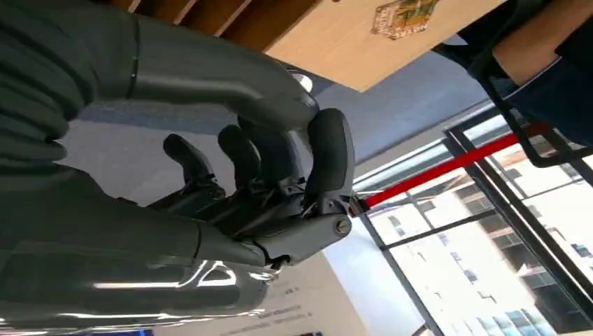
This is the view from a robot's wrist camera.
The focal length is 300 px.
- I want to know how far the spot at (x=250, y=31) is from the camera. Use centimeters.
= 26.0
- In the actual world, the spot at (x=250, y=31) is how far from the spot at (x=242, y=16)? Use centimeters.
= 1.8
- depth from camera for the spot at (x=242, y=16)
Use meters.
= 0.264
